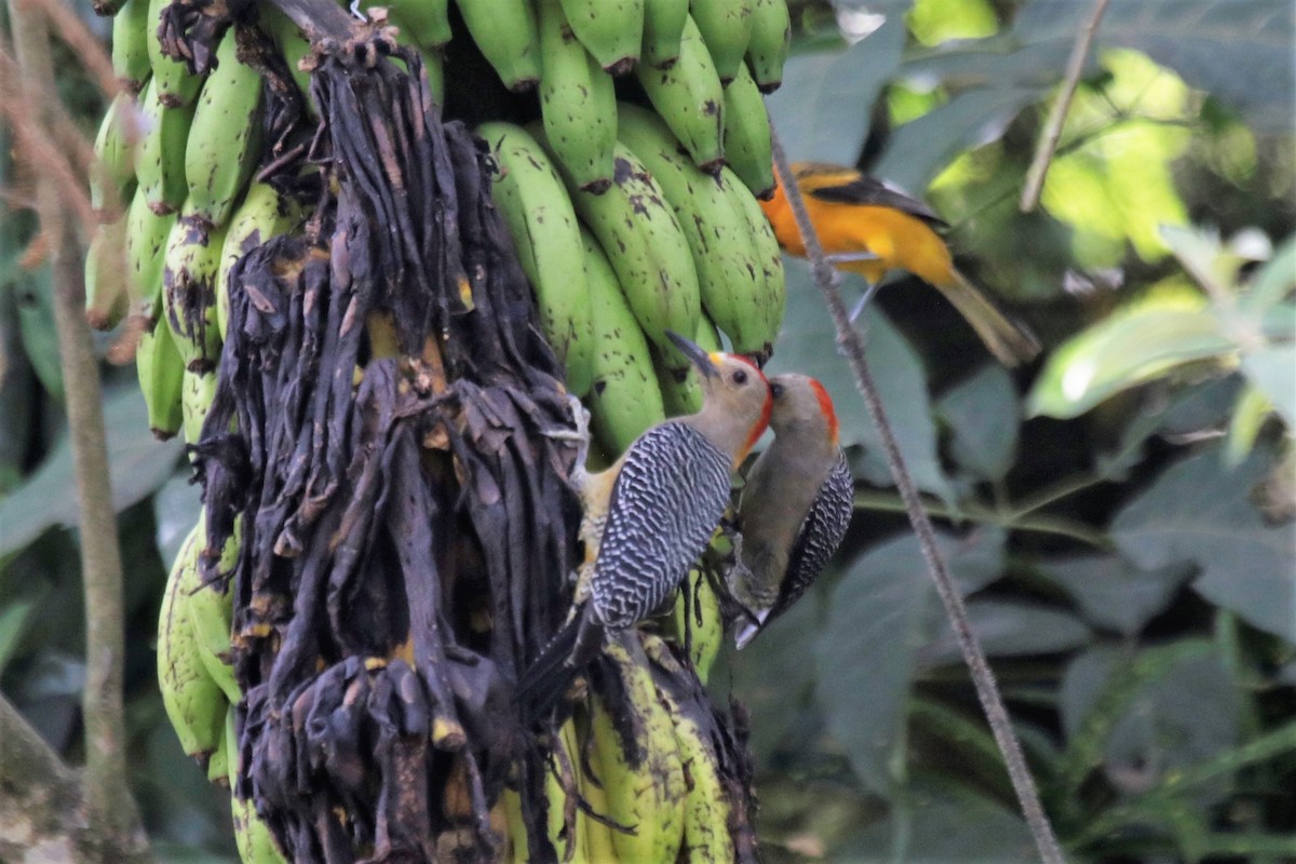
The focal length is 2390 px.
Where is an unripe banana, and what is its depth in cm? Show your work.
Position in the image: (544, 246)
Edges: (508, 124), (589, 389)
Size in pixels = √((589 − 508)² + (389 − 124)²) = 277 px
Real size ≈ 13.0 cm
Depth = focal length × real size ÷ size in pixels = 2390 × 13.0 ÷ 277 = 112.2 cm
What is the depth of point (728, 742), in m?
1.12
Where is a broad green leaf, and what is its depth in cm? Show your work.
Position in the image: (840, 383)
Edges: (788, 261), (948, 498)
Size in pixels = √((948 − 788)² + (498 − 261)²) = 286 px
Real size ≈ 18.2 cm
Depth = focal length × real size ÷ size in pixels = 2390 × 18.2 ÷ 286 = 152.1 cm
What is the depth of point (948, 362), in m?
1.95
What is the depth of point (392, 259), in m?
1.06
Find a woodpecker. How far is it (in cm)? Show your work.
Position in the image: (653, 514)
Edges: (529, 716), (746, 359)
Size in pixels = √((746 − 529)² + (716 − 359)²) = 418 px
Real size ≈ 22.9 cm
Depth = focal length × real size ÷ size in pixels = 2390 × 22.9 ÷ 418 = 130.9 cm
